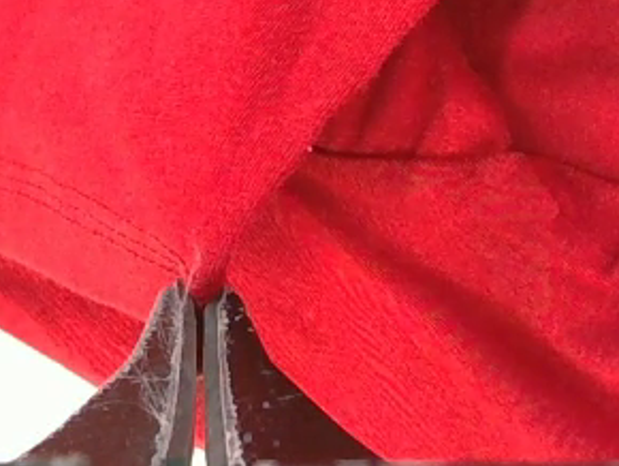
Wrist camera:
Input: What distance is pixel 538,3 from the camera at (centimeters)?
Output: 17.7 cm from the camera.
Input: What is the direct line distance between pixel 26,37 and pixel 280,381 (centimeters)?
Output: That's roughly 12.2 cm.
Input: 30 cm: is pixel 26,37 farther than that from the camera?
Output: nope
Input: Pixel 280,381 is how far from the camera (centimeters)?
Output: Approximately 10.3 cm.
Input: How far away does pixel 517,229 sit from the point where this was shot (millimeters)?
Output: The depth is 179 mm.
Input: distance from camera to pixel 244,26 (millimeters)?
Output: Its depth is about 158 mm.
